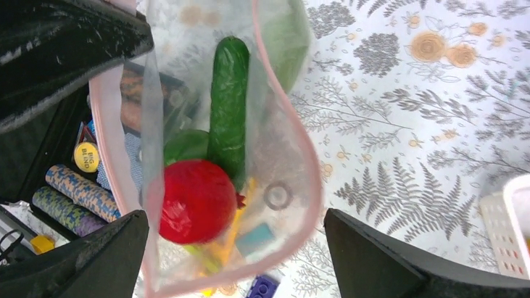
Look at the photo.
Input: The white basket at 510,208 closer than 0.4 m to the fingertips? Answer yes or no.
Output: Yes.
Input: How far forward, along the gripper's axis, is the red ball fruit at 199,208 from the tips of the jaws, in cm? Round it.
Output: 5 cm.
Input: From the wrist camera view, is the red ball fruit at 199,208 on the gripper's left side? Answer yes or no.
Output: Yes.
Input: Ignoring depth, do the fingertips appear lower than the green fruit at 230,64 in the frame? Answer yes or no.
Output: Yes.
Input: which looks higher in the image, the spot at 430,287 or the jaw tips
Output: The jaw tips.
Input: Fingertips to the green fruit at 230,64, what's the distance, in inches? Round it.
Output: 5 in.
